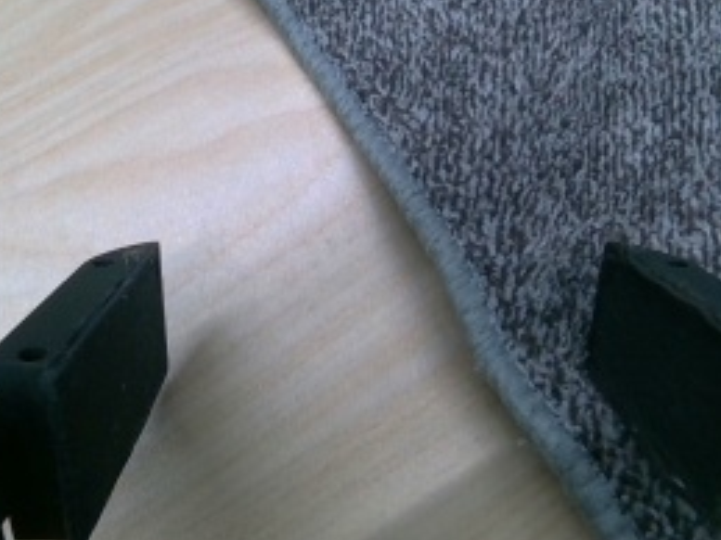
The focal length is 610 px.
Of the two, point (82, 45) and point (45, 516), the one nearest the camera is point (45, 516).
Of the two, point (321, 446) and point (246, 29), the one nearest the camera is point (321, 446).
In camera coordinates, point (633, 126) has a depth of 10.6cm.
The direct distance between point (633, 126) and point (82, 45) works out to 11.8cm.
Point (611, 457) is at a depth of 9.2cm.
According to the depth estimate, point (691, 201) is 10.2cm from the camera.
